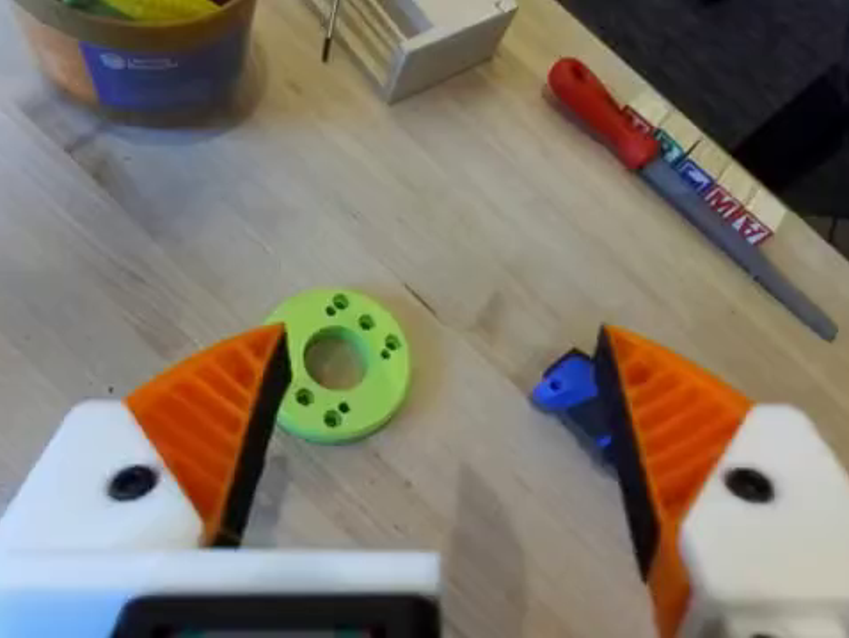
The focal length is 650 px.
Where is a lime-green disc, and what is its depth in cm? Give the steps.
Position in the image: (331, 416)
Edge pixels: (332, 291), (351, 441)
Apparent span = √((351 - 332)² + (441 - 291)²) = 151 px
Physical span ≈ 8.7 cm
Distance from the camera = focal length × physical span / apparent span = 650 × 8.7 / 151 = 37.5 cm
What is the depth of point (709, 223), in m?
0.512
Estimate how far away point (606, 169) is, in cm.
51.2
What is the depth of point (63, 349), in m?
0.340
